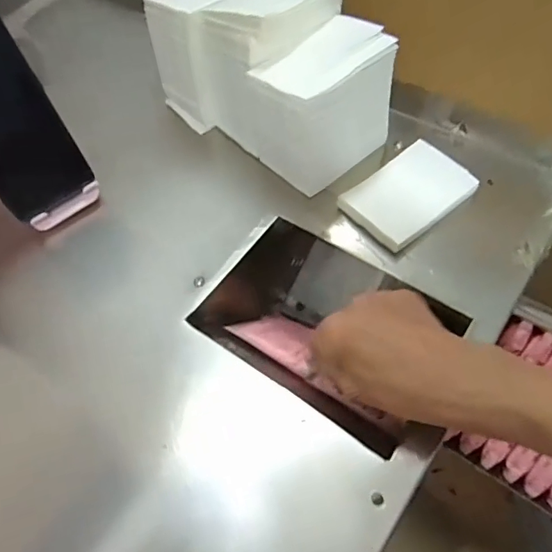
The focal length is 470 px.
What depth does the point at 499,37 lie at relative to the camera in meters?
0.38

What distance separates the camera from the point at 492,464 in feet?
1.28

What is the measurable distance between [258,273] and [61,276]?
0.20 meters

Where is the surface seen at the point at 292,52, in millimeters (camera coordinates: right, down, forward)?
(13, -175, 368)

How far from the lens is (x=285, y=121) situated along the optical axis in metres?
0.36

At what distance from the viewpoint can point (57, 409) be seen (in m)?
0.48

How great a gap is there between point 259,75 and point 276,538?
1.689 feet

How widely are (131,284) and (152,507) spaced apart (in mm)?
271

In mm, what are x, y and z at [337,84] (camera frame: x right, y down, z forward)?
(44, -137, 340)

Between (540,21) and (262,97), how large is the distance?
0.685 feet

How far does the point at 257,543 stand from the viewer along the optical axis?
57.1 cm

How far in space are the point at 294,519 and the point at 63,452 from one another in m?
0.28

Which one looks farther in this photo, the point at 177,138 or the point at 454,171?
the point at 177,138

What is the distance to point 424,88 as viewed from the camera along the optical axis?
449 millimetres

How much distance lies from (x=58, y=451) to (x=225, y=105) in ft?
1.30

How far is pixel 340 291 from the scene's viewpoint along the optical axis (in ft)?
1.74

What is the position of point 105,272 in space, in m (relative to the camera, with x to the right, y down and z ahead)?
(-0.172, -0.004, 0.471)

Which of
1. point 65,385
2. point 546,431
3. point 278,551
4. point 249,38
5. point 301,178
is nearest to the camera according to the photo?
point 546,431

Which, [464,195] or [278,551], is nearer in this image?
[464,195]

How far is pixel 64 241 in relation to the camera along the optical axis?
44.2 centimetres

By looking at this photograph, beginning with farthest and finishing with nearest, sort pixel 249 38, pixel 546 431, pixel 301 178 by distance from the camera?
pixel 301 178 > pixel 249 38 > pixel 546 431

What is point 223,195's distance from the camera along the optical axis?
497mm

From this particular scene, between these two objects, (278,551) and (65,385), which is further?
(278,551)
